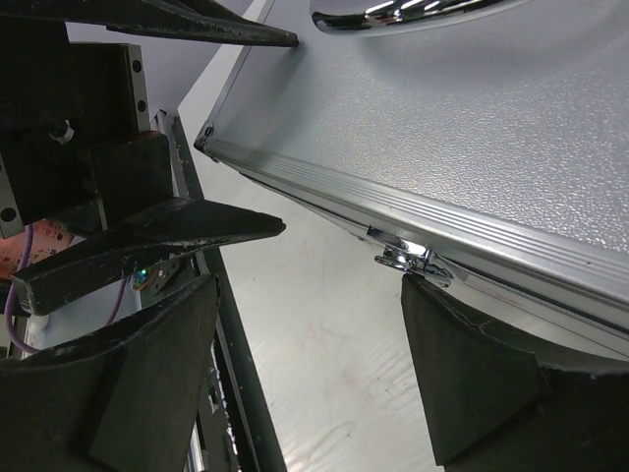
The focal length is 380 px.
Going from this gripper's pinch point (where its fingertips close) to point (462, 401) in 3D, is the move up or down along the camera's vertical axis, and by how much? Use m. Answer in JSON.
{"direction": "down", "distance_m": 0.022}

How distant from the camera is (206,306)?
132 millimetres

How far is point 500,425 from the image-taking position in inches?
2.84

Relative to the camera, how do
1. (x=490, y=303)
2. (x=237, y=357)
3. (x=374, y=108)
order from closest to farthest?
(x=374, y=108) → (x=490, y=303) → (x=237, y=357)

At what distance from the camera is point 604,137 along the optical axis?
0.078 meters

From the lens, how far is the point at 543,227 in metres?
0.081

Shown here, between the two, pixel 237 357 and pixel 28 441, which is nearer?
pixel 28 441

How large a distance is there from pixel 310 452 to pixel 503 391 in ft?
0.827

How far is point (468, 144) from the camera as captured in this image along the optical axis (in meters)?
0.098

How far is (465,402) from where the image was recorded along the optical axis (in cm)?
8.8

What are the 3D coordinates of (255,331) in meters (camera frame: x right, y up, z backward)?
(-0.057, -0.090, -0.365)

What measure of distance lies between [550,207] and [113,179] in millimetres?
191

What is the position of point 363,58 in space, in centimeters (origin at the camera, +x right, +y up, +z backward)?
(1.7, 6.3, -13.4)

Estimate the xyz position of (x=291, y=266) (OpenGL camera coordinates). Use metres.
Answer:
(-0.022, -0.028, -0.359)

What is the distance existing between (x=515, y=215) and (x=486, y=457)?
53 millimetres

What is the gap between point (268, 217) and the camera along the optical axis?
20.9 centimetres

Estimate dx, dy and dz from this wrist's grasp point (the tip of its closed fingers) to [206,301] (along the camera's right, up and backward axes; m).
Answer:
(-0.035, -0.005, 0.018)

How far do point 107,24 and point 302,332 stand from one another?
0.831 feet

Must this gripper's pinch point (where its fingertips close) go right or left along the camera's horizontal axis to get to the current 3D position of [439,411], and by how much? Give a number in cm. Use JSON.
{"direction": "right", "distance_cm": 3.6}

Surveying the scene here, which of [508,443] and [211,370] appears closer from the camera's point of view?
[508,443]

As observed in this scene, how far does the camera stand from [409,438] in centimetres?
23.8

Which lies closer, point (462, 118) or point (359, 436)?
point (462, 118)

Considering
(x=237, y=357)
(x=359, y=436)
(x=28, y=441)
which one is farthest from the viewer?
(x=237, y=357)

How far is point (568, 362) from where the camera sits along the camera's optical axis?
0.213ft

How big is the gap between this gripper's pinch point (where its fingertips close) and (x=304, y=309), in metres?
0.188

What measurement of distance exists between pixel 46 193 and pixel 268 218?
0.106m

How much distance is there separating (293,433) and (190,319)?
22.6cm
